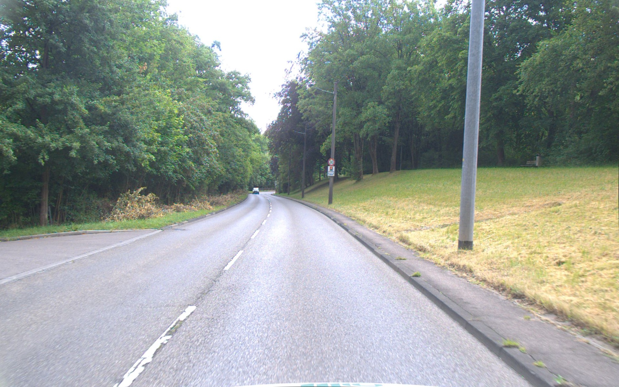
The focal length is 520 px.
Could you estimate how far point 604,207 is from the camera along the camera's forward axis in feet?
45.4

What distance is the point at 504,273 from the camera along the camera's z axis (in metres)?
8.64

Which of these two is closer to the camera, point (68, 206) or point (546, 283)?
point (546, 283)

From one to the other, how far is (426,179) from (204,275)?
3264 cm

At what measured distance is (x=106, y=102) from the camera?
18.4m

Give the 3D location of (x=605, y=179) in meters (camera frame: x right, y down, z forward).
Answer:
(11.05, -0.38, 19.79)

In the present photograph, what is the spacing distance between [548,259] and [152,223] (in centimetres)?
1431

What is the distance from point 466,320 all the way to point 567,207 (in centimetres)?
1044

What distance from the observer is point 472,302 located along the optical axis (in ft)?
22.7

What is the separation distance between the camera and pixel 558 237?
434 inches

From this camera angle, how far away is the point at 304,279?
8979 mm

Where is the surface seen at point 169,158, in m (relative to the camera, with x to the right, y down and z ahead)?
(-7.59, -1.61, 27.17)

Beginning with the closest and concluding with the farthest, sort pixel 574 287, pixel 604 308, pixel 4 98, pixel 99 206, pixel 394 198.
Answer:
pixel 604 308, pixel 574 287, pixel 4 98, pixel 99 206, pixel 394 198

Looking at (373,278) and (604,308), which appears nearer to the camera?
(604,308)

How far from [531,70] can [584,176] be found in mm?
12128

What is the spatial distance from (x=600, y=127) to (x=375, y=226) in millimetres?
18402

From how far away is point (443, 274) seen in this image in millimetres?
9019

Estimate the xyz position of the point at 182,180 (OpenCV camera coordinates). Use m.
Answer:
(-9.32, -0.70, 36.78)

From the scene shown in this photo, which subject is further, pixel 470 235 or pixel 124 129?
pixel 124 129

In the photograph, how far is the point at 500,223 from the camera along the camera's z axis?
1451 cm

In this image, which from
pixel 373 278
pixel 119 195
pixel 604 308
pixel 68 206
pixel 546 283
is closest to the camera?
pixel 604 308

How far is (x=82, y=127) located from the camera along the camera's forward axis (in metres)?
17.5

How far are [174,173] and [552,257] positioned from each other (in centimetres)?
2501
